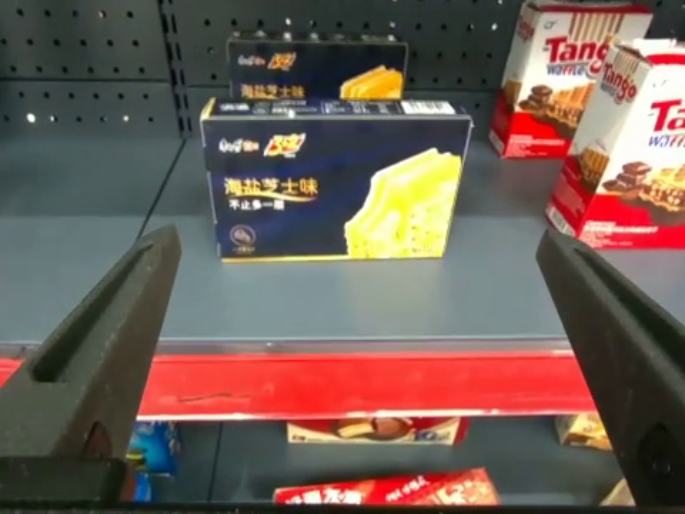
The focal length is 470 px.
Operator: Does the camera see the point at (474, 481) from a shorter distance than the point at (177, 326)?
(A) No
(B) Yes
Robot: A
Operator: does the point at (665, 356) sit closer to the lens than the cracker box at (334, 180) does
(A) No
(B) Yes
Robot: B
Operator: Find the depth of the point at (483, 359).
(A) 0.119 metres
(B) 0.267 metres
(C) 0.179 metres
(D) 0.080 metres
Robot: B
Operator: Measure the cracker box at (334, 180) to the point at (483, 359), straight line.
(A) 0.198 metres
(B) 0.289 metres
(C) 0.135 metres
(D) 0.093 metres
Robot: C
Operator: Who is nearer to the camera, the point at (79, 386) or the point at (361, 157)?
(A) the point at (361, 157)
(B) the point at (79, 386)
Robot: B
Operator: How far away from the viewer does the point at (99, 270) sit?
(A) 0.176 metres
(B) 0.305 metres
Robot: B
